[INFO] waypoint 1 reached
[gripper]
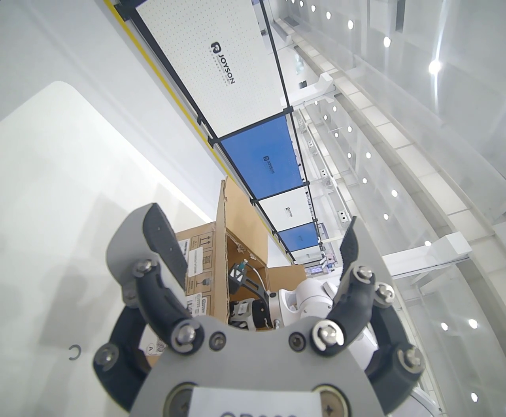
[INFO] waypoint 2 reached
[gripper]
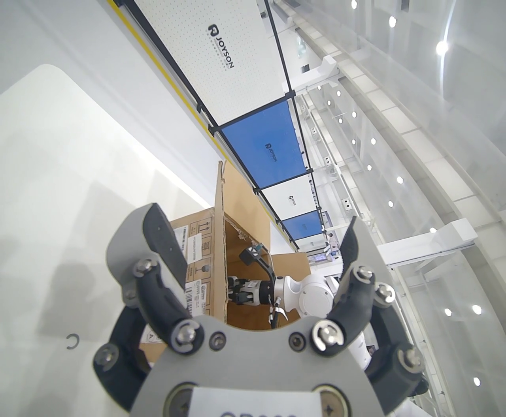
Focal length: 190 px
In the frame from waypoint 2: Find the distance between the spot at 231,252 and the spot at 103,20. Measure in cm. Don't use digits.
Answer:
One hundred ninety-six centimetres
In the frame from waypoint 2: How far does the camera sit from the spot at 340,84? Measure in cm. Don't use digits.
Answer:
Six hundred fifty-six centimetres
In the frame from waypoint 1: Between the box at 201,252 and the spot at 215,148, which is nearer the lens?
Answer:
The box at 201,252
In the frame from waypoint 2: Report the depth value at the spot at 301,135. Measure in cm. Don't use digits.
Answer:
Two hundred seventy-four centimetres
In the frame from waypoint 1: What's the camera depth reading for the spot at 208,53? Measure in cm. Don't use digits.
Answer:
One hundred eighty-two centimetres
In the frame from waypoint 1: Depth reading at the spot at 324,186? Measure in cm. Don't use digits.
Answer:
Seven hundred four centimetres
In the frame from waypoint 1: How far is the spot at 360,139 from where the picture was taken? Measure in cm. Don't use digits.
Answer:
Six hundred forty centimetres
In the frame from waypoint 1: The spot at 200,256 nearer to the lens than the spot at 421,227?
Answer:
Yep
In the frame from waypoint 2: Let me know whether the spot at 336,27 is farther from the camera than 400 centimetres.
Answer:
Yep
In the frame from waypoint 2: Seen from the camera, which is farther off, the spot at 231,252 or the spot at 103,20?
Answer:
The spot at 103,20
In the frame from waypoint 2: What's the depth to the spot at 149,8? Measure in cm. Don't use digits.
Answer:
One hundred fifty centimetres
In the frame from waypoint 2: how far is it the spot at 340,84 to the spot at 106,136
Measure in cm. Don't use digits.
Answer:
Eight hundred twenty-one centimetres
